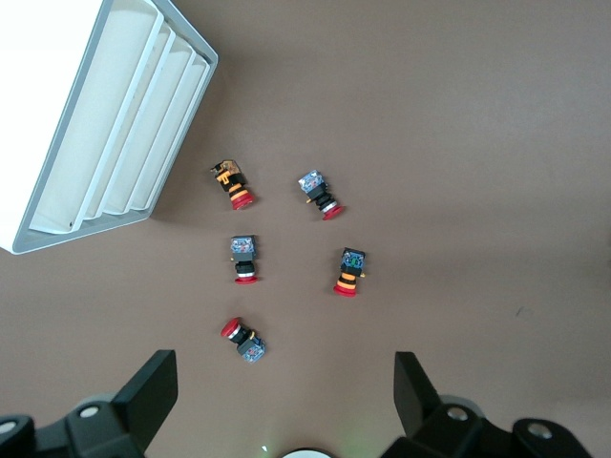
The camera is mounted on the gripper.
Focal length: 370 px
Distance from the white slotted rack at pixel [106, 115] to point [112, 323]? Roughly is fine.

42 cm

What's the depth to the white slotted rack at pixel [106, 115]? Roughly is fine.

38 cm

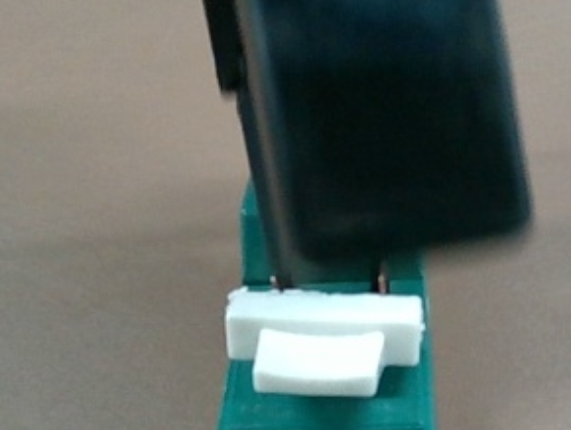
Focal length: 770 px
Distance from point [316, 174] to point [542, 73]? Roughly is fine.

23 cm

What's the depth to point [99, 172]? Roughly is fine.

28 cm

